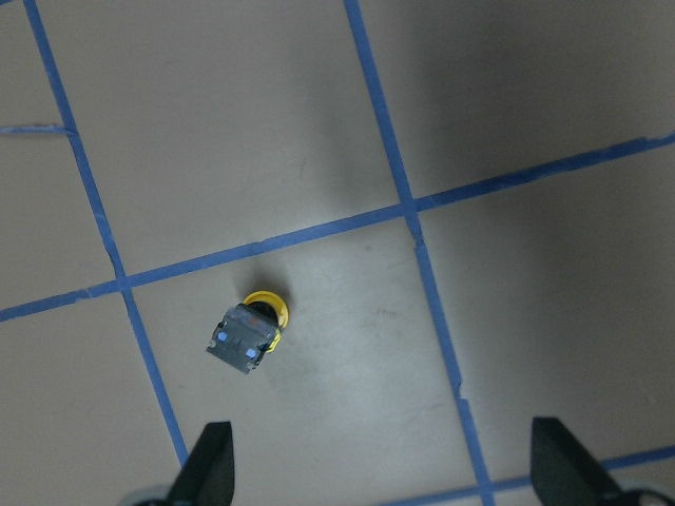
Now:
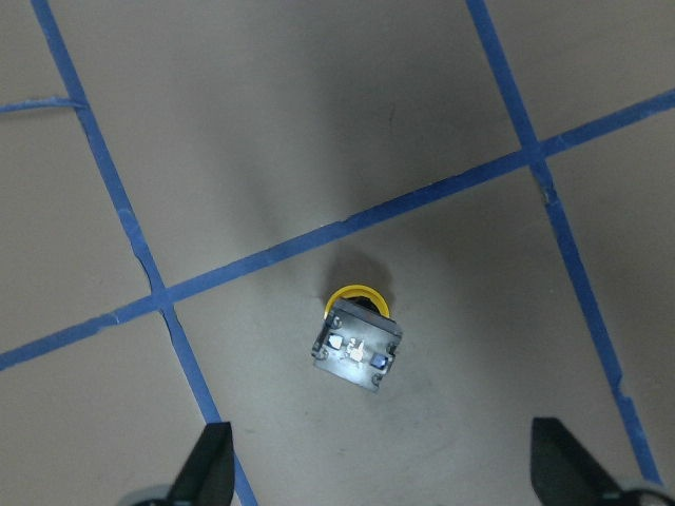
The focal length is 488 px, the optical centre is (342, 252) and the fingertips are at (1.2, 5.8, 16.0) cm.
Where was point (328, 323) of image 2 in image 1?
[221, 323]
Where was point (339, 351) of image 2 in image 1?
[224, 343]
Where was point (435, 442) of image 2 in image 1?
[316, 412]
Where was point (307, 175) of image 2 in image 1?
[236, 204]
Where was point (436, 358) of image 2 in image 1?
[321, 352]
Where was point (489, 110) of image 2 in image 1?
[378, 171]
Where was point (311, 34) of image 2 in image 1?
[248, 94]
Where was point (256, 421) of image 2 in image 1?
[186, 380]
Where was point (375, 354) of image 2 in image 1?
[249, 348]
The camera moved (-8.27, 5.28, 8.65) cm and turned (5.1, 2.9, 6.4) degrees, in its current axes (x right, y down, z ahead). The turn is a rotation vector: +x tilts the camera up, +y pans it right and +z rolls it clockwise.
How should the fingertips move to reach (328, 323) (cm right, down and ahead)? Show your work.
In image 1: (221, 323)
Lens distortion: small
Without the rotation = (221, 323) rotated by (-5.1, -2.9, -6.4) degrees = (203, 384)
Parallax in x = 203 − 328 = -125 px
Pixels from centre = 203 − 342 = -139 px
Depth = (focal length × move right − pixels from centre × move ahead) ÷ parallax = (488 × (-8.27) − (-139) × 8.65) ÷ (-125) = (-4035.76 − (-1202.35)) ÷ (-125) = -2833.41 ÷ (-125) = 22.7 cm
Right of the camera = (x − centre x) × depth ÷ focal length = (328 − 342) × 22.7 ÷ 488 = -0.7 cm
Down from the camera = (y − centre y) × depth ÷ focal length = (323 − 252) × 22.7 ÷ 488 = 3.3 cm
From the fingertips = (right, down, depth) − fingertips = (-0.7, 3.3, 22.7) − (1.2, 5.8, 16.0) = (-1.9, -2.5, 6.7) cm
Would closing now pinch that exact spot? no
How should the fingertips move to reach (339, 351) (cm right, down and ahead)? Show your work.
In image 1: (224, 343)
Lens distortion: small
Without the rotation = (224, 343) rotated by (-5.1, -2.9, -6.4) degrees = (208, 405)
Parallax in x = 208 − 339 = -131 px
Pixels from centre = 208 − 342 = -134 px
Depth = (focal length × move right − pixels from centre × move ahead) ÷ parallax = (488 × (-8.27) − (-134) × 8.65) ÷ (-131) = (-4035.76 − (-1159.1)) ÷ (-131) = -2876.66 ÷ (-131) = 22.0 cm
Right of the camera = (x − centre x) × depth ÷ focal length = (339 − 342) × 22.0 ÷ 488 = -0.1 cm
Down from the camera = (y − centre y) × depth ÷ focal length = (351 − 252) × 22.0 ÷ 488 = 4.5 cm
From the fingertips = (right, down, depth) − fingertips = (-0.1, 4.5, 22.0) − (1.2, 5.8, 16.0) = (-1.3, -1.3, 6.0) cm
Would closing now pinch that exact spot? no
